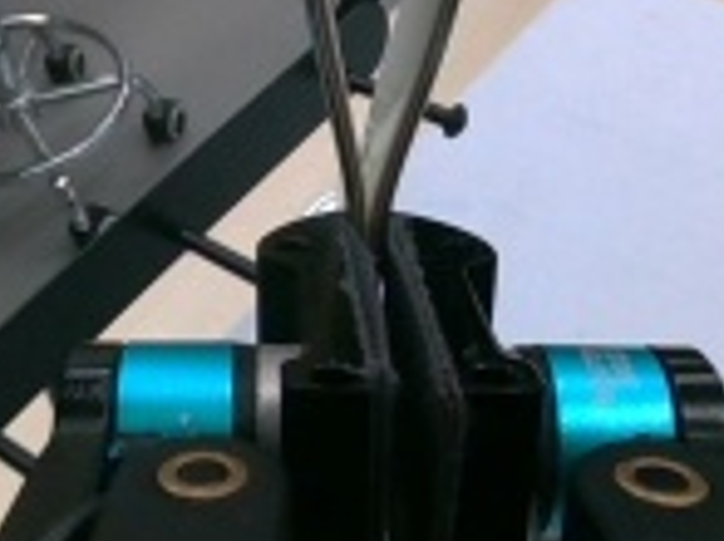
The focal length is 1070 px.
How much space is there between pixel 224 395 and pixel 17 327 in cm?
15.6

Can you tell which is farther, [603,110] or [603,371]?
[603,110]

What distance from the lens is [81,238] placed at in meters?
1.35

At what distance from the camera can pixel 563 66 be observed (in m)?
0.57

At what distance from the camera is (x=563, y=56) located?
57.3 cm

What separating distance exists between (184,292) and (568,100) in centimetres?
21.7

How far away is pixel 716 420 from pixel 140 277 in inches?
7.47

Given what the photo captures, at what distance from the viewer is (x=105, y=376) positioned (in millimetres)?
84

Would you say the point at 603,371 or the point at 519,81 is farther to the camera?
the point at 519,81

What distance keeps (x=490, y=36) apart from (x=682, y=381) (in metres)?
0.55

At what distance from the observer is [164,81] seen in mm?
1570

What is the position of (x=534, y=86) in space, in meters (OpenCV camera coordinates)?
(0.087, -0.095, 0.559)

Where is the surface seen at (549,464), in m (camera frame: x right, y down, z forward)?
(0.014, 0.014, 0.082)

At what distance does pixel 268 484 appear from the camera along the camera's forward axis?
68 millimetres

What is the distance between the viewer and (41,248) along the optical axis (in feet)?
4.51

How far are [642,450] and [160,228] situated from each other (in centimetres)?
19.3

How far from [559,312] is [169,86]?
1.19 m

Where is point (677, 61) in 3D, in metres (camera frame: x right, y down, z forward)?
(0.161, -0.108, 0.567)

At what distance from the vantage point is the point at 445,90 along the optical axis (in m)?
0.58

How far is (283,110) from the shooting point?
276 mm
